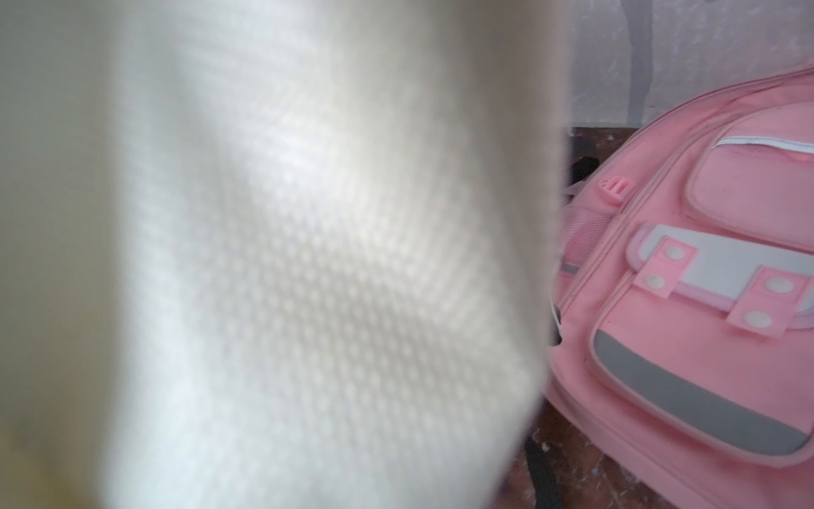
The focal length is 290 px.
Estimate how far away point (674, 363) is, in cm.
21.0
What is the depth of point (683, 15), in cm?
33.8
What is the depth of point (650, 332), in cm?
22.8
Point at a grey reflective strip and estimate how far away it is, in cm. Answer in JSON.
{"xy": [736, 425], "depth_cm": 17.2}
